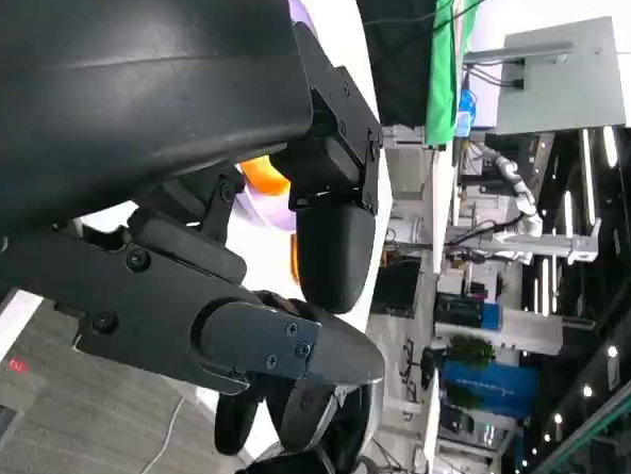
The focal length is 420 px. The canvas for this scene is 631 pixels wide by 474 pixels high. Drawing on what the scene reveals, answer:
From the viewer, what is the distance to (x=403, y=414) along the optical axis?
9.955ft

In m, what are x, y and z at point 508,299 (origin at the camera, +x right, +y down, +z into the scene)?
(2.197, 0.720, 4.732)

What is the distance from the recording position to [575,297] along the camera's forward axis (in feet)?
14.814

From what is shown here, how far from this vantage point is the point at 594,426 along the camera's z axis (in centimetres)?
380.3

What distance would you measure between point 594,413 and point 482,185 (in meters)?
2.720

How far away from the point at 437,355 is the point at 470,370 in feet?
1.292

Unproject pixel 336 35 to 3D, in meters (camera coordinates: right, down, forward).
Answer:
(0.026, -0.248, 0.518)

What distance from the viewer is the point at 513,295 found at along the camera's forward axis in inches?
186.09

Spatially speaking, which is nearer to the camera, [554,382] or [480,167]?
[480,167]

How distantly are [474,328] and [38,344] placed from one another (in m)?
4.595

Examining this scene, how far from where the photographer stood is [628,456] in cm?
351.5

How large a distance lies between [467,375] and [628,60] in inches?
144.86

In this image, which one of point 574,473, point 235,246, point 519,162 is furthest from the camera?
point 574,473

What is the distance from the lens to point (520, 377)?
4.547m

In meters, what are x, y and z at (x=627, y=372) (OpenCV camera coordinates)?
(2.822, 1.229, 3.698)

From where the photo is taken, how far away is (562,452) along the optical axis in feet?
13.493

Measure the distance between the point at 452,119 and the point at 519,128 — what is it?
1.420ft

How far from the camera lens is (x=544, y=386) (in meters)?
4.461

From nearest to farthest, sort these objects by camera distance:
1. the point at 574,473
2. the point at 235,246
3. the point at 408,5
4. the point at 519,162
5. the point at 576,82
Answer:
the point at 235,246, the point at 408,5, the point at 576,82, the point at 519,162, the point at 574,473

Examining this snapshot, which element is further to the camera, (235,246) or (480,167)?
(480,167)

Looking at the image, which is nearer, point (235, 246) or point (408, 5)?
point (235, 246)

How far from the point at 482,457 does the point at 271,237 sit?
5176mm

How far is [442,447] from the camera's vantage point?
4.717 metres
